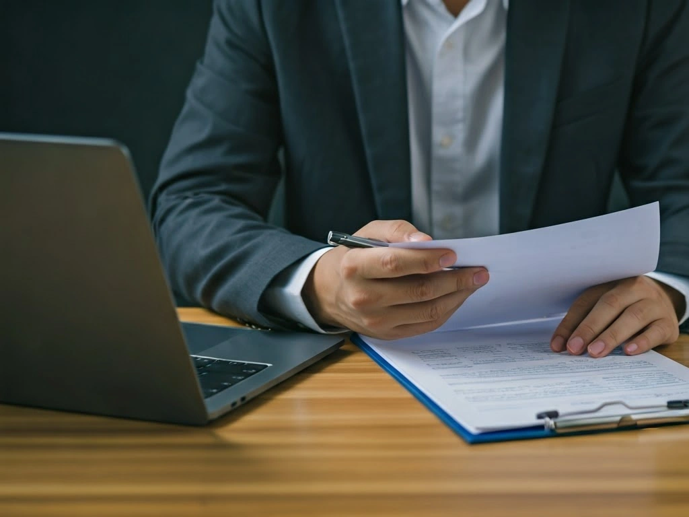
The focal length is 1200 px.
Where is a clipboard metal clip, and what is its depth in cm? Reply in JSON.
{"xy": [620, 420], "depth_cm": 87.7}
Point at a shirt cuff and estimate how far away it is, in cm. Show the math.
Position in the image: (292, 294)
Edges: (293, 264), (299, 326)
Apparent size = sqrt((299 - 293)**2 + (326 - 264)**2) = 62 px
Real size ~ 5.8 cm
Depth = focal length * real size / apparent size = 1200 * 5.8 / 62 = 112.3 cm
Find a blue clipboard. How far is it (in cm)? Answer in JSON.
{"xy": [527, 431], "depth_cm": 86.6}
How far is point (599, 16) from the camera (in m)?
1.464
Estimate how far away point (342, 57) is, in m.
1.421
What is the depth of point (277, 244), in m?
1.163
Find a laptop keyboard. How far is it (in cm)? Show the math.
Position in the image: (223, 373)
Edges: (197, 375), (268, 365)
Apparent size = sqrt((268 - 197)**2 + (375 - 365)**2) = 72 px
Real size ~ 5.8 cm
Depth = focal length * real size / apparent size = 1200 * 5.8 / 72 = 96.7 cm
